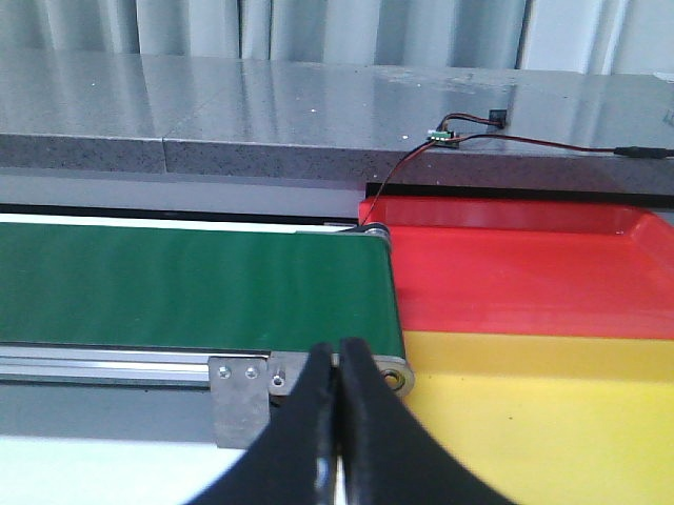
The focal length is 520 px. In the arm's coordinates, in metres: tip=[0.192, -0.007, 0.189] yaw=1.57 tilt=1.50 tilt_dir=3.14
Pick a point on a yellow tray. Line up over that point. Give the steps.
Yellow tray: at (560, 420)
Where the gripper would land: below the picture
Gap right in the picture ≈ 0.144 m
Gap up in the picture ≈ 0.169 m
Picture right, in the arm's axes = (cos(yaw), sin(yaw)) = (cos(1.57), sin(1.57)) = (0.001, 1.000)
Picture up, in the arm's axes = (-sin(yaw), cos(yaw)) = (-1.000, 0.001)
Move = gap right × picture right + gap up × picture up = 0.144 × (0.001, 1.000) + 0.169 × (-1.000, 0.001) = (-0.169, 0.144) m
New position = tip + move = (0.192, -0.007) + (-0.169, 0.144) = (0.023, 0.137) m
Distance to move = √((-0.169)² + 0.144²) = 0.222 m
Lined up already (within 0.02 m)? 0.222 ≥ 0.02, so no
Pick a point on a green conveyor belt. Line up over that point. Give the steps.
Green conveyor belt: at (149, 288)
Where the gripper would land: below the picture
Gap right in the picture ≈ -0.126 m
Gap up in the picture ≈ 0.207 m
Picture right, in the arm's axes = (cos(yaw), sin(yaw)) = (cos(1.57), sin(1.57)) = (0.001, 1.000)
Picture up, in the arm's axes = (-sin(yaw), cos(yaw)) = (-1.000, 0.001)
Move = gap right × picture right + gap up × picture up = -0.126 × (0.001, 1.000) + 0.207 × (-1.000, 0.001) = (-0.207, -0.126) m
New position = tip + move = (0.192, -0.007) + (-0.207, -0.126) = (-0.015, -0.133) m
Distance to move = √((-0.207)² + (-0.126)²) = 0.242 m
Lined up already (within 0.02 m)? 0.242 ≥ 0.02, so no
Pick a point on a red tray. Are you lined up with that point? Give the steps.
Red tray: at (482, 265)
Where the gripper would land: below the picture
Gap right in the picture ≈ 0.146 m
Gap up in the picture ≈ 0.376 m
Picture right, in the arm's axes = (cos(yaw), sin(yaw)) = (cos(1.57), sin(1.57)) = (0.001, 1.000)
Picture up, in the arm's axes = (-sin(yaw), cos(yaw)) = (-1.000, 0.001)
Move = gap right × picture right + gap up × picture up = 0.146 × (0.001, 1.000) + 0.376 × (-1.000, 0.001) = (-0.376, 0.146) m
New position = tip + move = (0.192, -0.007) + (-0.376, 0.146) = (-0.184, 0.139) m
Distance to move = √((-0.376)² + 0.146²) = 0.403 m
Lined up (within 0.02 m)? 0.403 ≥ 0.02, so no
